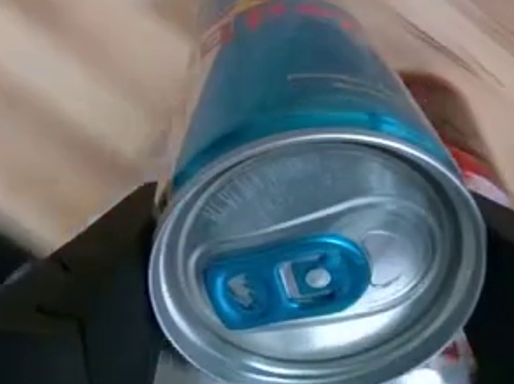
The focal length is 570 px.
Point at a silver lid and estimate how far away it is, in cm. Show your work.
Location: (339, 184)
Endpoints: (151, 264), (483, 264)
Apparent size = 483 − 151 = 332 px
Real size ≈ 4.9 cm
Distance from the camera = focal length × real size / apparent size = 570 × 4.9 / 332 = 8.4 cm
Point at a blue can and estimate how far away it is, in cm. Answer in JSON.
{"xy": [320, 251], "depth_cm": 7.9}
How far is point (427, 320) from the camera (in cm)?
8.5
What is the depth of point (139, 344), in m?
0.08
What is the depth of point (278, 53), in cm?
10.2
